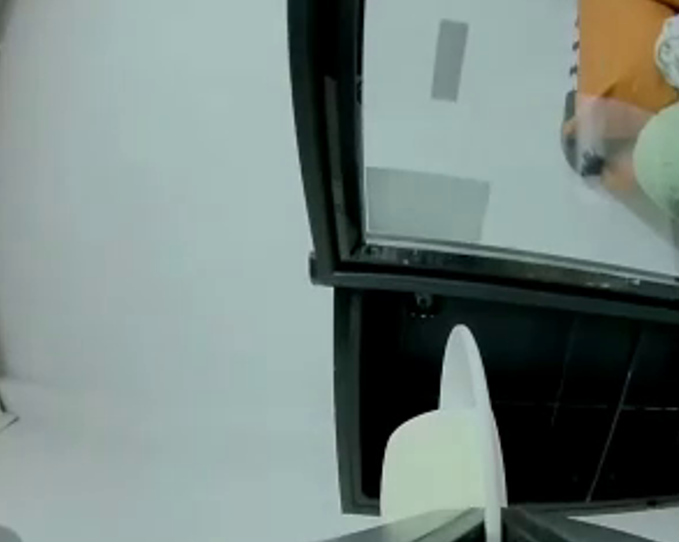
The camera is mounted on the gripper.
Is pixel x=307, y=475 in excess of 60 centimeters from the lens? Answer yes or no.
Yes

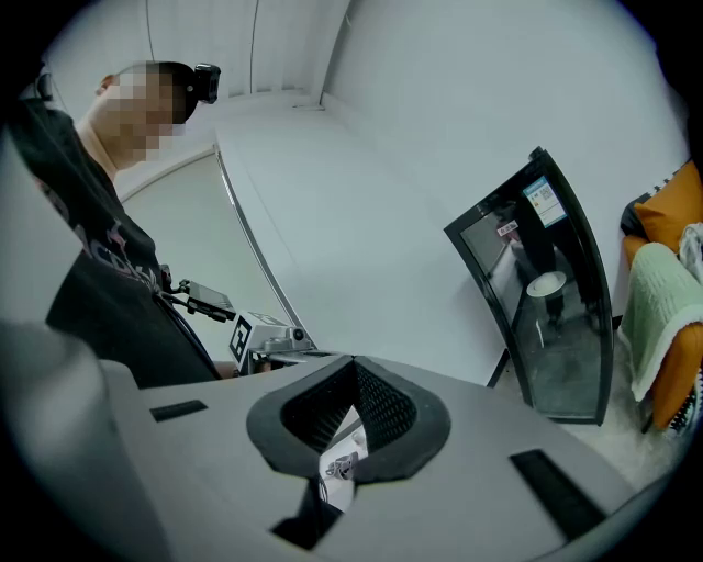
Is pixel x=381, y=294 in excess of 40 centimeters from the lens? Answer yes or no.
Yes

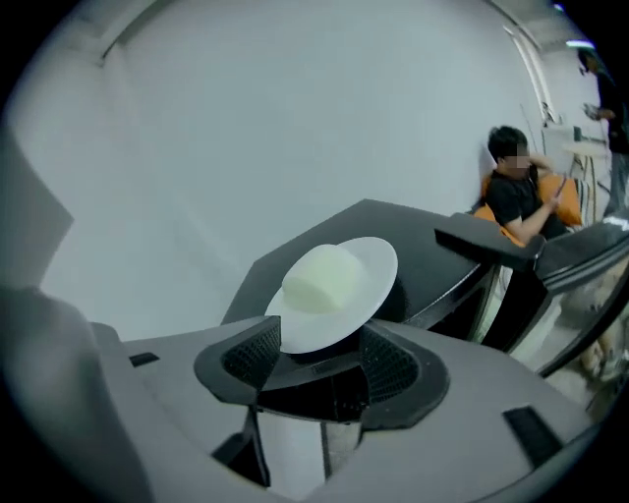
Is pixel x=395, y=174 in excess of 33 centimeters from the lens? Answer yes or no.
Yes

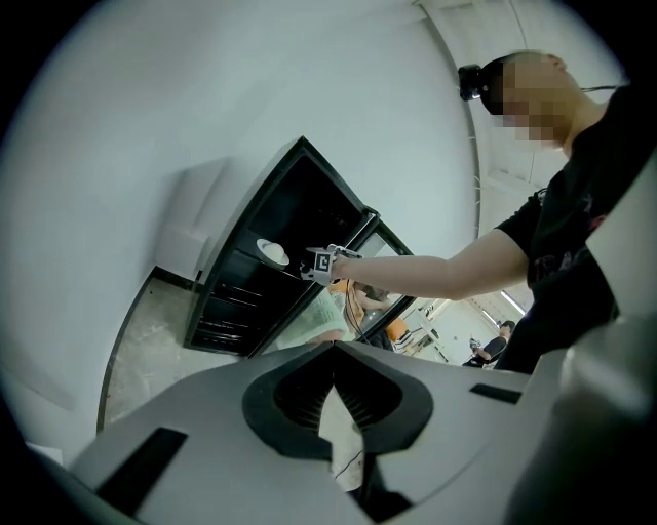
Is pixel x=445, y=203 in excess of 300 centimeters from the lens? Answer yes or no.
No

